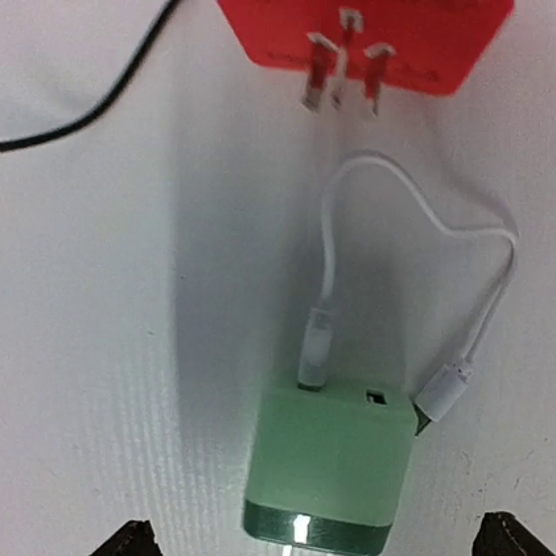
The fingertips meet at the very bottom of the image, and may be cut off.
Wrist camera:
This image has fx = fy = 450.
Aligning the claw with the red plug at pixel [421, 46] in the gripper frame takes 2 centimetres right and 10 centimetres up.
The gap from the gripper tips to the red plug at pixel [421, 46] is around 12 centimetres.
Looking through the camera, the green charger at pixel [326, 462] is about 11 centimetres away.
